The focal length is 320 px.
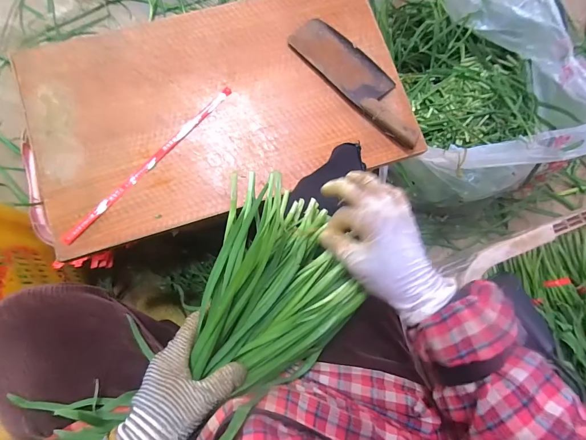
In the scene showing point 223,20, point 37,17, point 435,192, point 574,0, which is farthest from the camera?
point 574,0

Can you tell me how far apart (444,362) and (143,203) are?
1.475 feet

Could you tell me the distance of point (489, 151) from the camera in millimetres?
611

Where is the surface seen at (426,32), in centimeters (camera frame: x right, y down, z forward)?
(31.5, -44.3, 75.2)

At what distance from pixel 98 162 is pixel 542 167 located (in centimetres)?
83.6

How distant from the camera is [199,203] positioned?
0.50 metres

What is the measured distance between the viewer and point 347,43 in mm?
561

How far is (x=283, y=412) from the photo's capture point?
29.1 cm

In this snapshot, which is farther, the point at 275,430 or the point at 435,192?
the point at 435,192

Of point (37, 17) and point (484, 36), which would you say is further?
point (37, 17)

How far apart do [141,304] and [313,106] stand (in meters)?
0.58

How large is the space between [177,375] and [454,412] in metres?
0.25

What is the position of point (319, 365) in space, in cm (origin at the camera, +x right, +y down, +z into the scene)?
(3.0, 16.2, 35.5)

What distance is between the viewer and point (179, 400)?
0.29 m

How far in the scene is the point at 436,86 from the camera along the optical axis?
0.77 metres

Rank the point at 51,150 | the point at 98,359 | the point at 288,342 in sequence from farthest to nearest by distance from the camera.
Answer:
the point at 51,150 → the point at 98,359 → the point at 288,342

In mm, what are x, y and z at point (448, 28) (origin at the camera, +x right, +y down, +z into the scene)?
(361, -445, 740)

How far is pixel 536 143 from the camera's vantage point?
61.7 centimetres

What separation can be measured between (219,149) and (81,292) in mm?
276

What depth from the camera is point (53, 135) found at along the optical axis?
0.49 m

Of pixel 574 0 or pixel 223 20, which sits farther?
pixel 574 0

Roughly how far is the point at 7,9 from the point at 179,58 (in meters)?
0.69

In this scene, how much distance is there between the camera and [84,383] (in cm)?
35.0
